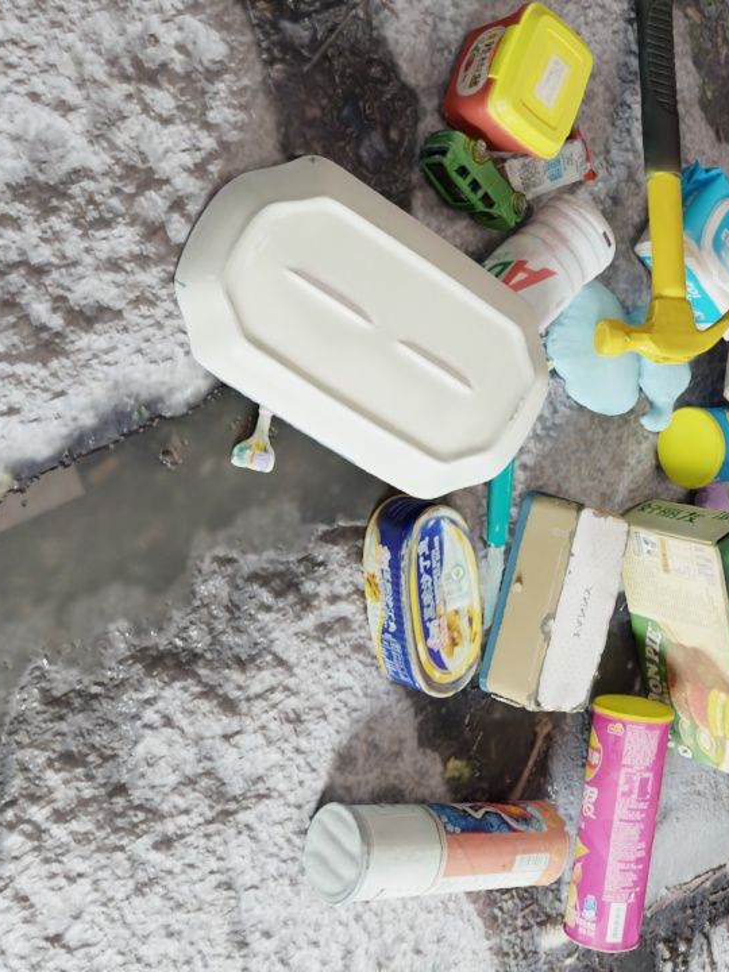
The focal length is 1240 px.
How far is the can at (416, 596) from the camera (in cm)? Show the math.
Edges: (412, 497), (434, 697)
True size across the line of sight: about 14.9 cm
Apparent size = sqrt((434 - 412)^2 + (697 - 497)^2) = 201 px
Distance = focal length * true size / apparent size = 1240 * 14.9 / 201 = 91.9 cm
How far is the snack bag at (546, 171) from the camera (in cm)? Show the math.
Edges: (508, 182), (591, 153)
True size across the line of sight: about 6.7 cm
Apparent size = sqrt((591 - 508)^2 + (182 - 153)^2) = 88 px
Distance = focal length * true size / apparent size = 1240 * 6.7 / 88 = 94.4 cm
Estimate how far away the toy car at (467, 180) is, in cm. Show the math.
Edges: (432, 133), (509, 231)
True size across the line of sight: about 9.0 cm
Apparent size = sqrt((509 - 432)^2 + (231 - 133)^2) = 125 px
Distance = focal length * true size / apparent size = 1240 * 9.0 / 125 = 89.3 cm
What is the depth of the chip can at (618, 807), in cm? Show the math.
Edges: (632, 695), (595, 949)
True size across the line of sight: about 22.5 cm
Apparent size = sqrt((632 - 595)^2 + (949 - 695)^2) = 257 px
Distance = focal length * true size / apparent size = 1240 * 22.5 / 257 = 108.6 cm
